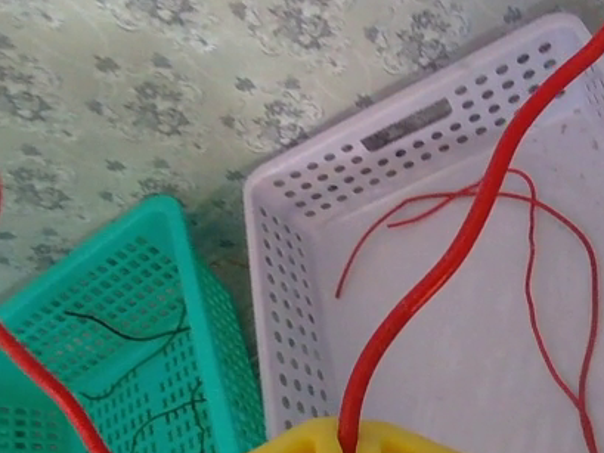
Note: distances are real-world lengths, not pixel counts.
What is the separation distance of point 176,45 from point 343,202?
0.18m

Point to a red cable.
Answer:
(372, 366)

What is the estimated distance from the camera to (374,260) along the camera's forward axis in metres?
0.44

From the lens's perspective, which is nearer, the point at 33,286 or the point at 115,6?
the point at 115,6

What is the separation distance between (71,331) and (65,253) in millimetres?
67

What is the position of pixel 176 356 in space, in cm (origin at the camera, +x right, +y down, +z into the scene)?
(-10.7, 11.2, 50.4)

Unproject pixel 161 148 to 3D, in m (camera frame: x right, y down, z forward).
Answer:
(-0.100, -0.056, 0.421)

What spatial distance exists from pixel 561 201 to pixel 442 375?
14.3 centimetres

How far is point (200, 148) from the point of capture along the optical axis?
427mm

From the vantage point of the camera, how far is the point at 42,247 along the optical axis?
0.48 m

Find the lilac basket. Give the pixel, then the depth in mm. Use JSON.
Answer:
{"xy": [284, 278], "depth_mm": 415}

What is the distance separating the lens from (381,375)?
1.290 ft

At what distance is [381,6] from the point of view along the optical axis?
0.36 meters

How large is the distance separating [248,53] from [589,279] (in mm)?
258

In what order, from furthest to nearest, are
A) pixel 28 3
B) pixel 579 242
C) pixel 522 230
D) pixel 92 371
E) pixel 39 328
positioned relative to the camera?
pixel 92 371, pixel 39 328, pixel 522 230, pixel 579 242, pixel 28 3

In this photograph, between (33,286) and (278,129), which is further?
(33,286)

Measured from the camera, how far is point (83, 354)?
20.60 inches

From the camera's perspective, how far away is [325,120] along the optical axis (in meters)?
0.42

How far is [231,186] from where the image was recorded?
46.4 centimetres
